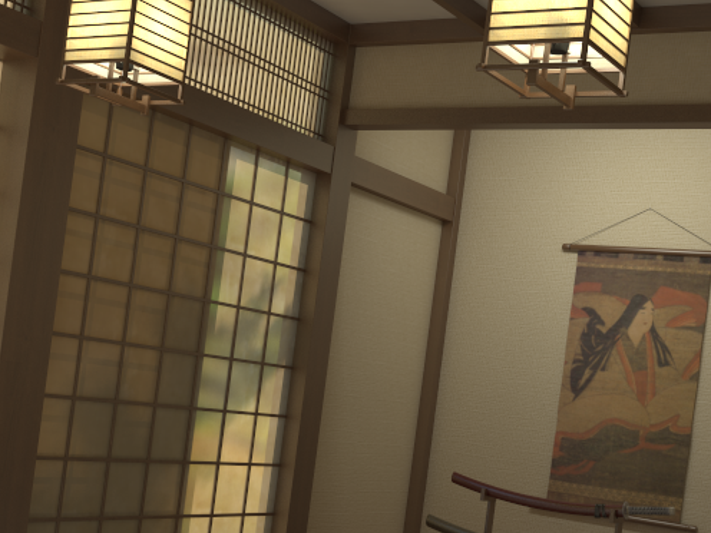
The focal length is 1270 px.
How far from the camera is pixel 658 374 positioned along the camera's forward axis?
272 inches

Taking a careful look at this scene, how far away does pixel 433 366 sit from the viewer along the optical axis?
24.8 ft

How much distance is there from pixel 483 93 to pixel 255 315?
1.53 meters

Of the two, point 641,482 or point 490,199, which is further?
point 490,199

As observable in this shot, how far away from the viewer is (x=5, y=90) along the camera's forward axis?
4.85m

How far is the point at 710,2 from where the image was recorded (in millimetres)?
5604

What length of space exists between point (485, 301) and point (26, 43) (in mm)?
3582

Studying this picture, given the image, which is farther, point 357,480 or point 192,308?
point 357,480

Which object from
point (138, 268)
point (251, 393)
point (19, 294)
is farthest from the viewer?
point (251, 393)

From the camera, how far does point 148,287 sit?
5.49 m

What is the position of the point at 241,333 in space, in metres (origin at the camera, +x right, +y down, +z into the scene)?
(-0.55, 0.32, 6.08)

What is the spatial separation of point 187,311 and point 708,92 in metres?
2.48

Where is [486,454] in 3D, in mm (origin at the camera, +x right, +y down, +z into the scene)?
(767, 1102, 7383)

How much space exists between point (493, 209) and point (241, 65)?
219cm

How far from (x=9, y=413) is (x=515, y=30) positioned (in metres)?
2.89

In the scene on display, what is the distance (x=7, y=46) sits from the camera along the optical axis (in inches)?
183

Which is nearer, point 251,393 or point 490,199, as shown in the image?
point 251,393

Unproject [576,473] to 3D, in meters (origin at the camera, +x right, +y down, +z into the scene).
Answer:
(1.24, 1.16, 7.06)

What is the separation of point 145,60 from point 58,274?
1949 mm

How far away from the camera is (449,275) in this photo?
7643mm

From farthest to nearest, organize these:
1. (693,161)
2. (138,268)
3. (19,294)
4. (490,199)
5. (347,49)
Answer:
(490,199)
(693,161)
(347,49)
(138,268)
(19,294)

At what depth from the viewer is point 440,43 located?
6.37 m

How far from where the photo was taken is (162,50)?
3198mm
